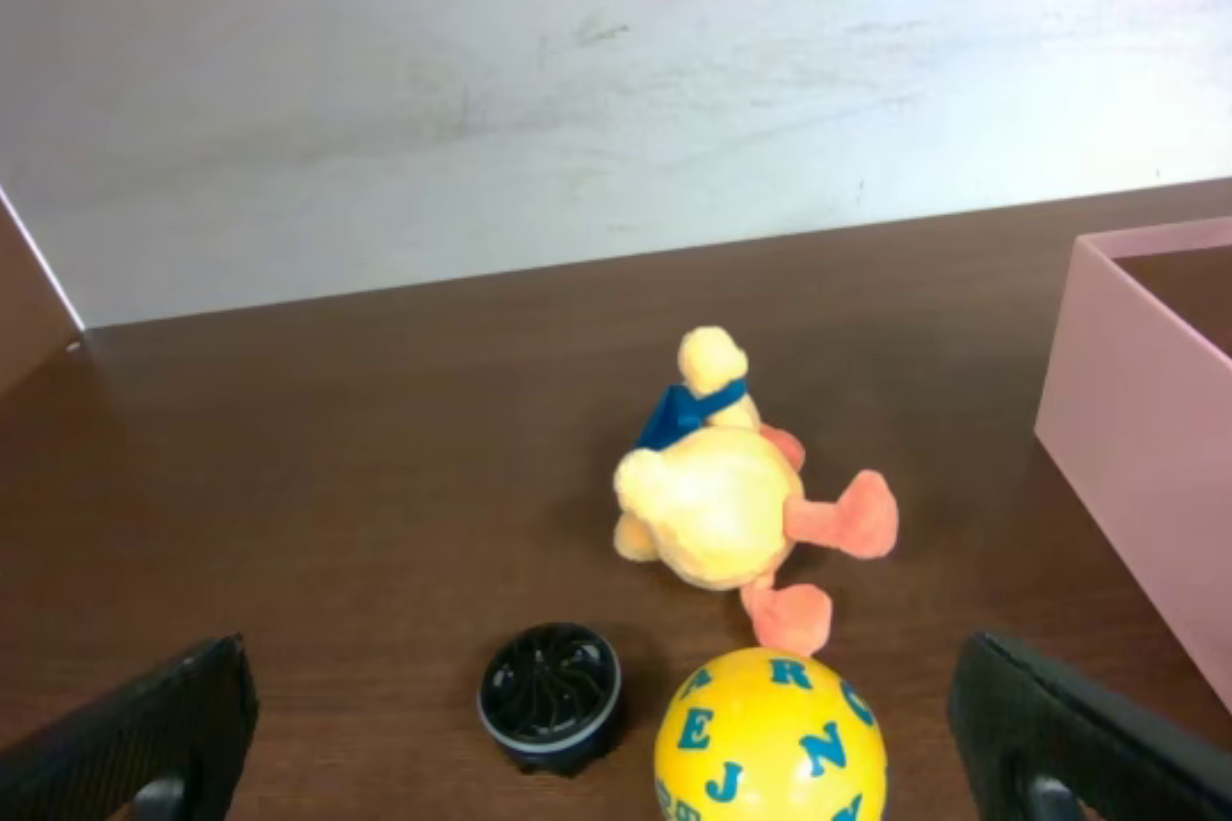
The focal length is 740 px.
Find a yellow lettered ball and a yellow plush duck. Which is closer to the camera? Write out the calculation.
Yellow lettered ball: at (770, 742), depth ≈ 20.6 cm
Yellow plush duck: at (719, 514), depth ≈ 28.5 cm
Compare the depths: 20.6 < 28.5
Closer: yellow lettered ball
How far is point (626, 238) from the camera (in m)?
0.61
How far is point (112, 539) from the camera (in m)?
0.41
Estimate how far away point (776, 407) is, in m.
0.42
